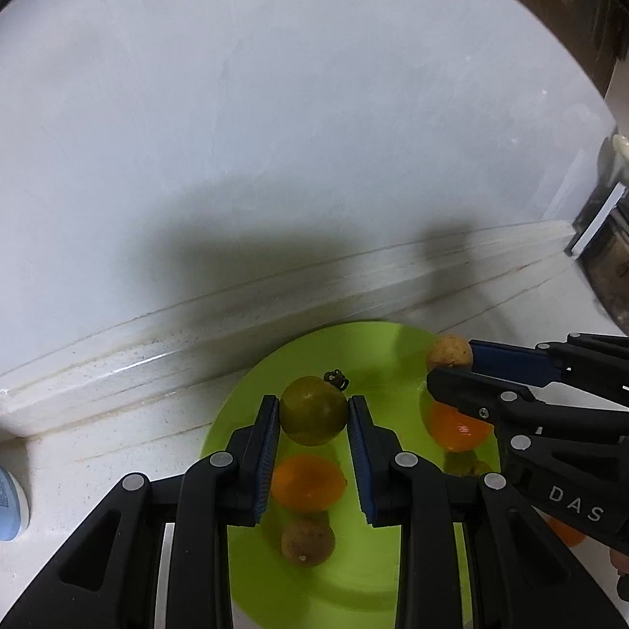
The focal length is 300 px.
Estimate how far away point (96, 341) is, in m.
0.13
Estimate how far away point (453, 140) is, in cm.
12.4
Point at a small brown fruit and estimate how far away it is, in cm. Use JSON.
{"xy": [307, 540], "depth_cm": 11.8}
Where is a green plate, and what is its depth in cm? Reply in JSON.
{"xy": [354, 580], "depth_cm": 12.4}
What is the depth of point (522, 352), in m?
0.12
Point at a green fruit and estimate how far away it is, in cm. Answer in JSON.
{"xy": [313, 411], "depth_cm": 10.7}
